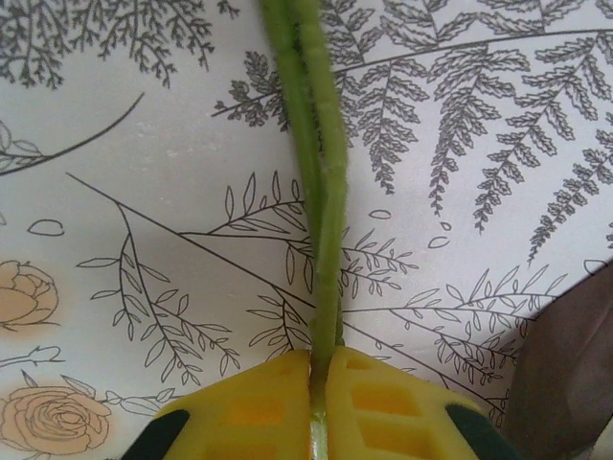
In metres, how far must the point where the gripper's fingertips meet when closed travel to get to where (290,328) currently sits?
0.01

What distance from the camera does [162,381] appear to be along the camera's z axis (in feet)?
0.32

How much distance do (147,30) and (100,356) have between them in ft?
0.25

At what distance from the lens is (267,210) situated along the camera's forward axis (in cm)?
8.1

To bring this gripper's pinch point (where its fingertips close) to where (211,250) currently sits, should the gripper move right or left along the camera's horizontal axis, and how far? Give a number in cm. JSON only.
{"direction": "left", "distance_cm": 2.4}

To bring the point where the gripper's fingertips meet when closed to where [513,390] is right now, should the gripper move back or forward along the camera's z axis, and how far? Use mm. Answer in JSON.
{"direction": "forward", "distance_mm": 20}

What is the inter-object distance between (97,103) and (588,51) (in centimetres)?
9.7

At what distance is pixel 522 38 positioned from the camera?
0.07 meters

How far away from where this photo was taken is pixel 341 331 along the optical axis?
0.10m

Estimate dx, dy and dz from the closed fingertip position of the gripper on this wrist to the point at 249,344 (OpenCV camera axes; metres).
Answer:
(-0.017, -0.005, 0.002)

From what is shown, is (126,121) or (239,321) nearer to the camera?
(126,121)

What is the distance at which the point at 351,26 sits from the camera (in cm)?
6.8

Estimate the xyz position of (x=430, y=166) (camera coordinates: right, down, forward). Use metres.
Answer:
(0.026, -0.014, 0.081)

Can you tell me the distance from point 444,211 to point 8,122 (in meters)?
0.09

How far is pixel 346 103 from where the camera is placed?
74 mm

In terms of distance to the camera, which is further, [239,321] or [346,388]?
[239,321]

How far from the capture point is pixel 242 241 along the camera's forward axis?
0.275ft

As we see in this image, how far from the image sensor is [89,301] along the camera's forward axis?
8.6 centimetres

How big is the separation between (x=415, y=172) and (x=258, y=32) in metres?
0.04

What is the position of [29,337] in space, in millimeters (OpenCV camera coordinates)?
(-67, 26, 88)

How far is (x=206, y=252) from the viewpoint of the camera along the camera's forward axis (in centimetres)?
8.4

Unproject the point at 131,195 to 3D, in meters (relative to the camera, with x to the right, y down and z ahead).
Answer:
(-0.037, -0.007, 0.077)

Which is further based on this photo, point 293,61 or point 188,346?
point 188,346

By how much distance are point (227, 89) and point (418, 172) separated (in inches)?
1.70

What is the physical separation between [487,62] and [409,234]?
0.04 m
